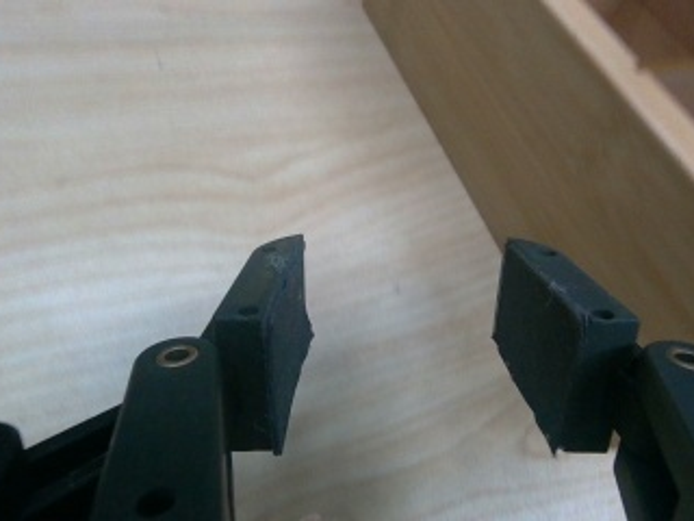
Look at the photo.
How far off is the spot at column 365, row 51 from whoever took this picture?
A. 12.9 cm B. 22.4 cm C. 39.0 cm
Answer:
B
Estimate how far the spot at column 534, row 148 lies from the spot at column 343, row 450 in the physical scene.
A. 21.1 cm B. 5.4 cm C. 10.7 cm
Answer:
C
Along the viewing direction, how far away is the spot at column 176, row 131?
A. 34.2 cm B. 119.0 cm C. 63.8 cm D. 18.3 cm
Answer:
D
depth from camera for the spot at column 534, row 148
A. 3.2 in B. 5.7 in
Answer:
B
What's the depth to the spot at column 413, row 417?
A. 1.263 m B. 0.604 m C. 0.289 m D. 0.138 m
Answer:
D
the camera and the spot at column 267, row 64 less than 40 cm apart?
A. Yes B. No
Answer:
A
